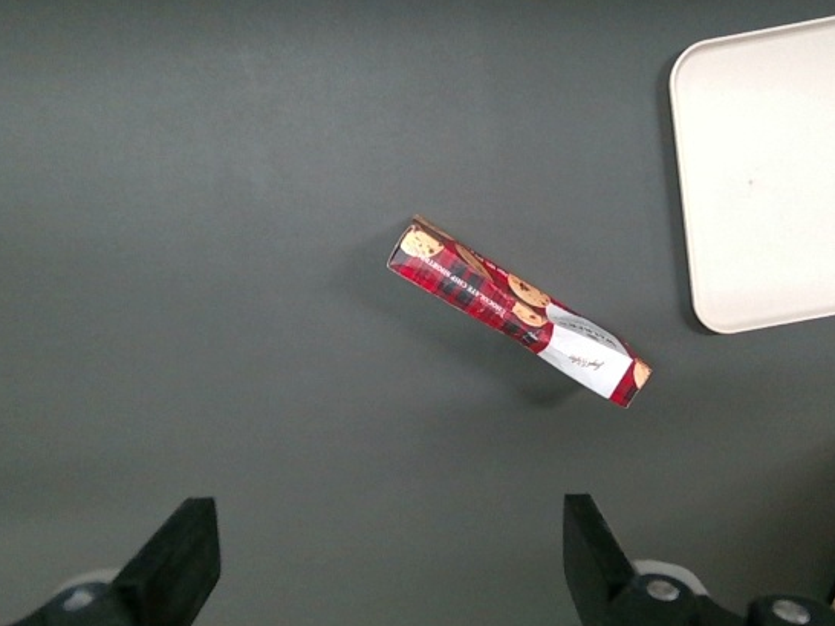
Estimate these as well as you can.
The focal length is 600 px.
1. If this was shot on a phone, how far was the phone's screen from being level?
Approx. 11°.
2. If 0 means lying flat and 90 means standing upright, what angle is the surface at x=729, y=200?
Approx. 0°.
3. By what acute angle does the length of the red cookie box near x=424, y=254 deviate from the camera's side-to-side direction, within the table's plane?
Approx. 31°.
